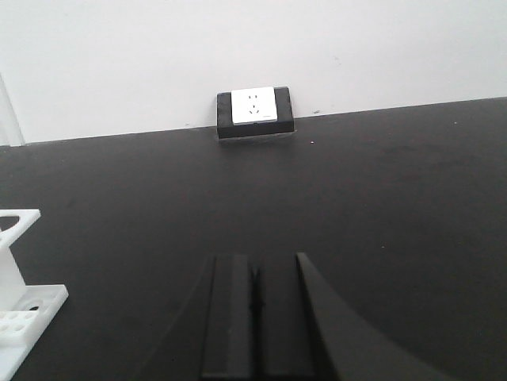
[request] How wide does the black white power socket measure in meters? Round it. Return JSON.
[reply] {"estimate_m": 0.14}
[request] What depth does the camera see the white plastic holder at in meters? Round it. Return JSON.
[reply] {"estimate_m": 0.34}
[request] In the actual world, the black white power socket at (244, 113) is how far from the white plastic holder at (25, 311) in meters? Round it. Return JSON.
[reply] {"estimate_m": 0.51}
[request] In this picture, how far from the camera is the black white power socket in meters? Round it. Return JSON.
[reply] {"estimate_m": 0.75}
